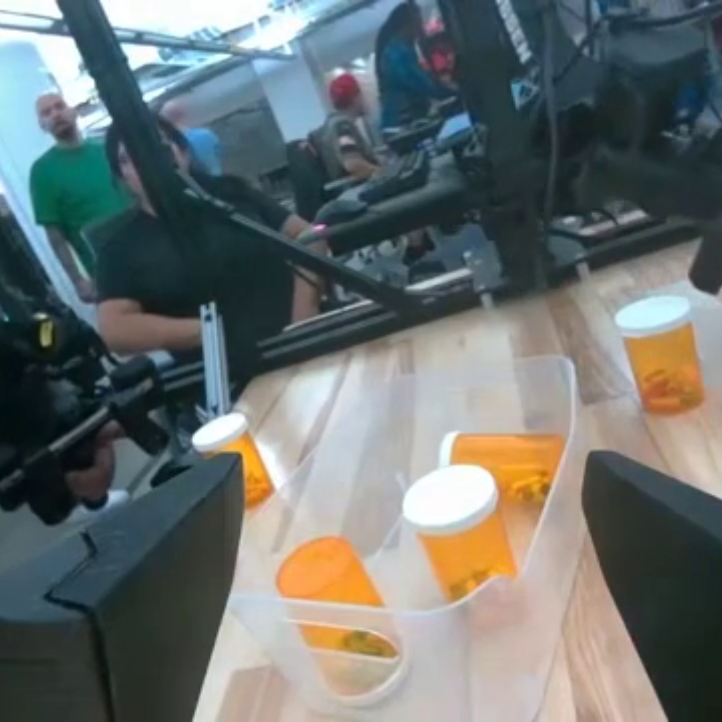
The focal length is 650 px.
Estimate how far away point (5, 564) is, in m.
2.52
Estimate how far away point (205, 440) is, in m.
0.50
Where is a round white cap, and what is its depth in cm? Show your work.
Position in the image: (656, 313)
Edges: (618, 327), (688, 304)
Size in pixels = √((688 − 618)² + (327 − 304)²) = 74 px
True size ≈ 4.4 cm
Distance = focal length × true size ÷ size in pixels = 650 × 4.4 ÷ 74 = 38.6 cm
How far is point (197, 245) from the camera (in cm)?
77.1
